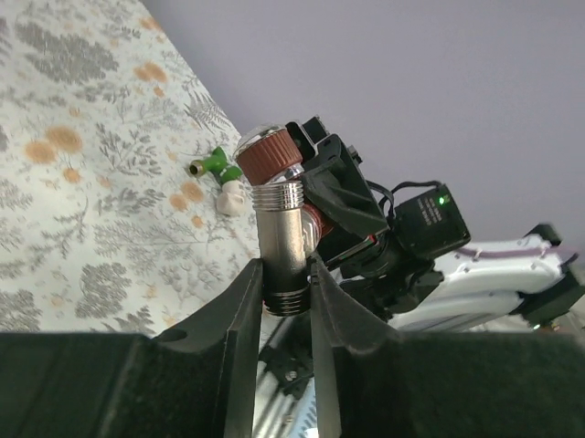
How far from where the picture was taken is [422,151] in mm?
701

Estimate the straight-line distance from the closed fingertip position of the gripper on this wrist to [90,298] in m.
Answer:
0.29

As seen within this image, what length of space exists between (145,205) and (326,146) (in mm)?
285

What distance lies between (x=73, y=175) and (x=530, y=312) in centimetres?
61.0

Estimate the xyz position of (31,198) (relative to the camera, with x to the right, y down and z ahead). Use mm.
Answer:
(-271, -26, 361)

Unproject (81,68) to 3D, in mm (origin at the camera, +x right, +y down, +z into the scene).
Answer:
(-309, -225, 509)

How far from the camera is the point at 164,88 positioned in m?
0.64

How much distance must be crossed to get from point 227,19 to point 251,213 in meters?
0.43

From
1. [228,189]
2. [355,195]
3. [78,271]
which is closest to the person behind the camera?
[355,195]

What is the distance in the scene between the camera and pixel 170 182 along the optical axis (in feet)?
1.73

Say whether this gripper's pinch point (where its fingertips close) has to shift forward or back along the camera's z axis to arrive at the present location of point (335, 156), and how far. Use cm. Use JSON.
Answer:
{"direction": "forward", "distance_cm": 11.8}

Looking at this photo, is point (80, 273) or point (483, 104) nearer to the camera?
point (80, 273)

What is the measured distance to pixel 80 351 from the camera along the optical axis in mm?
34

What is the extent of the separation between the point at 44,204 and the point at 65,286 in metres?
0.09

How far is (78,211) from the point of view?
15.44 inches

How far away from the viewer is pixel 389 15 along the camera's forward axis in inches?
25.11

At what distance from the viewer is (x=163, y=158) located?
0.54 m

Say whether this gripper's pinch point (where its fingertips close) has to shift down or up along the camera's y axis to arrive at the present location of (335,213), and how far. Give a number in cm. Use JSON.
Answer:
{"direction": "up", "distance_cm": 2.5}

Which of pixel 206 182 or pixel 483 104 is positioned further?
pixel 483 104

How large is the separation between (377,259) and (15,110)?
0.43 m

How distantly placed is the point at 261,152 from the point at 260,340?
0.36 meters

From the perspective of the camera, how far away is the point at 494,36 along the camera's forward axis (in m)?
0.59

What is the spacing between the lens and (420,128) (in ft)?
2.25

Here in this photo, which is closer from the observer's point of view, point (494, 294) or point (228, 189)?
point (494, 294)

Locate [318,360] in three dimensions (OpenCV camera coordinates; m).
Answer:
(0.007, 0.039, 0.102)

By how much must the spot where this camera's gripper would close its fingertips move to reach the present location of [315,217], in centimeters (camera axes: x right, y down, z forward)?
(1.6, -2.2, 6.2)

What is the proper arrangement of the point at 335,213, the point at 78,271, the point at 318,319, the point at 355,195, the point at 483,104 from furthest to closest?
the point at 483,104, the point at 78,271, the point at 355,195, the point at 335,213, the point at 318,319
